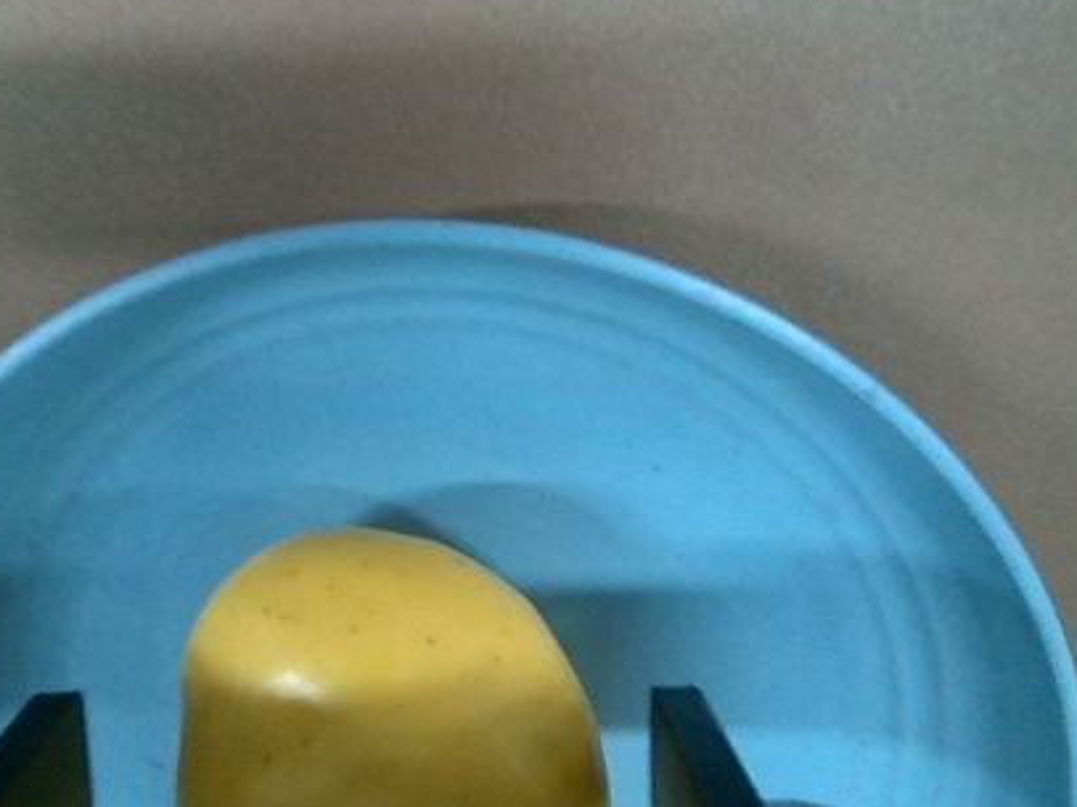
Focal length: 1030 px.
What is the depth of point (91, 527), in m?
0.184
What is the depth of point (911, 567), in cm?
16.7
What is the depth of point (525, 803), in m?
0.143
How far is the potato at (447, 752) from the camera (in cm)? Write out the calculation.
Physical size ≈ 6.2 cm
Edges: (181, 752), (602, 752)
Apparent size = 602 − 181 = 421 px
Distance from the camera = focal length × physical size ÷ apparent size = 1030 × 6.2 ÷ 421 = 15.2 cm
